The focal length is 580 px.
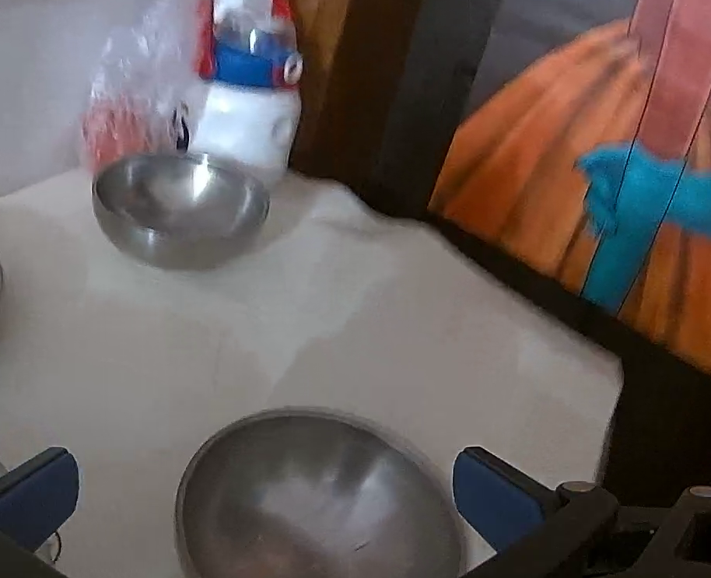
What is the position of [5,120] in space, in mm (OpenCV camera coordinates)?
(-272, -139, 388)

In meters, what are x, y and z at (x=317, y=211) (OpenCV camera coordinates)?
(-0.034, -0.072, 0.535)

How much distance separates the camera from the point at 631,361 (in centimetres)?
77.3

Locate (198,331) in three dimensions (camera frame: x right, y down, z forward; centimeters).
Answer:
(-10.1, 2.7, 36.6)

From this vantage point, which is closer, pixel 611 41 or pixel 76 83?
pixel 76 83

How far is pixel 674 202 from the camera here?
66.9cm

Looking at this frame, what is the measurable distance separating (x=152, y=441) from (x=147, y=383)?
4.2 centimetres

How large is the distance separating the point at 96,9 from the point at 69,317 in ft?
0.891

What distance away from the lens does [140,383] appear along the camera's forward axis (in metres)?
0.316

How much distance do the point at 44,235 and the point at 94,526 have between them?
9.69 inches

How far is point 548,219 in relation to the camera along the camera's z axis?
0.756m

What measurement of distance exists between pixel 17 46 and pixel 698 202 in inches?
30.01

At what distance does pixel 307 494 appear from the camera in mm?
255

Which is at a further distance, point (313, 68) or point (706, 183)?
point (706, 183)

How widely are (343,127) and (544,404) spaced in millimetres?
396

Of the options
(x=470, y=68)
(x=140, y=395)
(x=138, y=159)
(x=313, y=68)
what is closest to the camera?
(x=140, y=395)

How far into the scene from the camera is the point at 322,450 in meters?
0.268

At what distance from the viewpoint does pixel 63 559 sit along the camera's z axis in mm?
217

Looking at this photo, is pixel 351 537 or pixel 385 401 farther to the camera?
pixel 385 401

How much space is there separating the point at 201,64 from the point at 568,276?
1.849 ft

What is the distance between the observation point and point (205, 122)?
465mm

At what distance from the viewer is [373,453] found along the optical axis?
0.269 meters

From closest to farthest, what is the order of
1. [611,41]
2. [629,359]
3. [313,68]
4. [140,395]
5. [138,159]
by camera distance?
[140,395] → [138,159] → [313,68] → [611,41] → [629,359]
